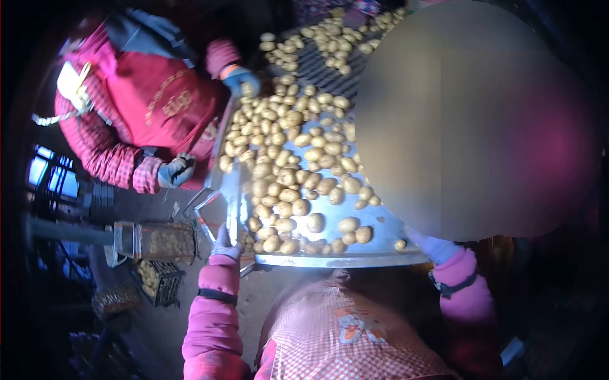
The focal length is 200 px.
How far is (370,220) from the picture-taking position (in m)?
0.489

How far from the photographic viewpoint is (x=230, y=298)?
0.329m

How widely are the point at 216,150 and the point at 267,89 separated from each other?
0.881 ft

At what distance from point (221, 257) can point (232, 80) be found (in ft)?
1.546

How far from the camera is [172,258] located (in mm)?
1164

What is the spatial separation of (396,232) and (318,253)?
206 millimetres

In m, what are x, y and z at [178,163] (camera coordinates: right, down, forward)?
(-0.344, -0.092, 0.388)

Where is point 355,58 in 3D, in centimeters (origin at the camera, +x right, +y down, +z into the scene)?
(13.6, -50.9, 55.6)

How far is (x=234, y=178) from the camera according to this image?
477 millimetres

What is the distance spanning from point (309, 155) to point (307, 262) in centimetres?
27.2

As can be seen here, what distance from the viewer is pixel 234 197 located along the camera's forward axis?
0.458 meters

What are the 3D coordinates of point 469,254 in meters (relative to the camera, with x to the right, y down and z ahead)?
(0.273, 0.098, 0.262)

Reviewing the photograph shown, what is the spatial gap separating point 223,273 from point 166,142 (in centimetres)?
41.6

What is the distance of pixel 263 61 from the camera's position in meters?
0.586

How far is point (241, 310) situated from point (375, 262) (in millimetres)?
1220

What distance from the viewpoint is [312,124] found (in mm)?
538

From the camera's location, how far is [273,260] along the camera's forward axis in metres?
0.459

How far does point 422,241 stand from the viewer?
12.57 inches
